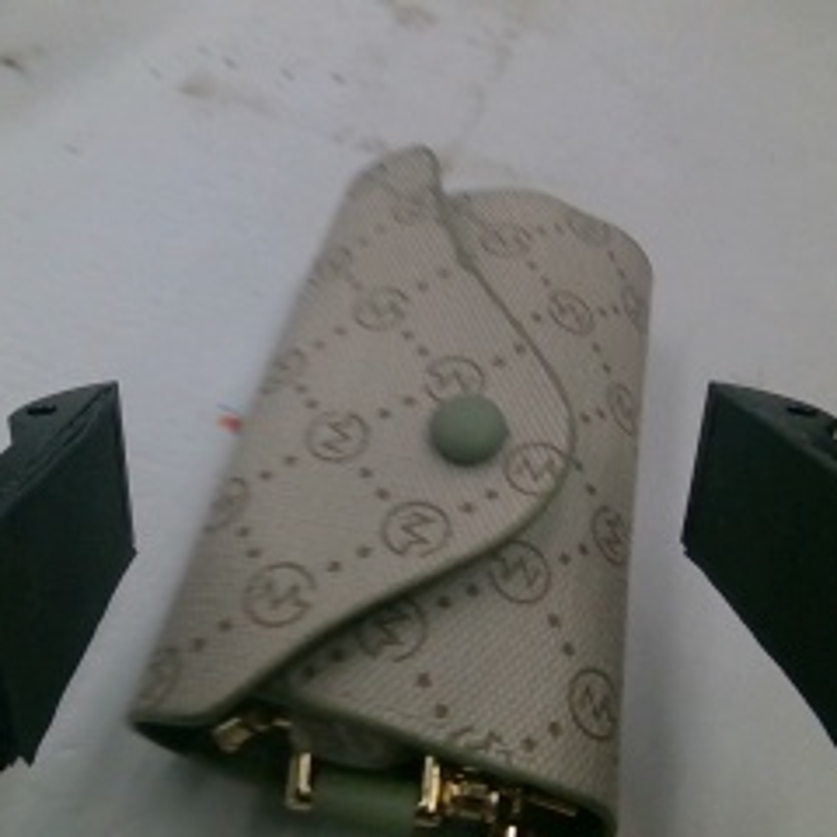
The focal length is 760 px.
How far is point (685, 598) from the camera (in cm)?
12.8
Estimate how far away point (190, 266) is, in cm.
16.4
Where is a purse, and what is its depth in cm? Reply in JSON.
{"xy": [385, 671], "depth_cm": 9.1}
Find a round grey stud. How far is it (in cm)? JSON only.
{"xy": [469, 427], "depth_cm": 10.3}
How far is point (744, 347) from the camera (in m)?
0.163
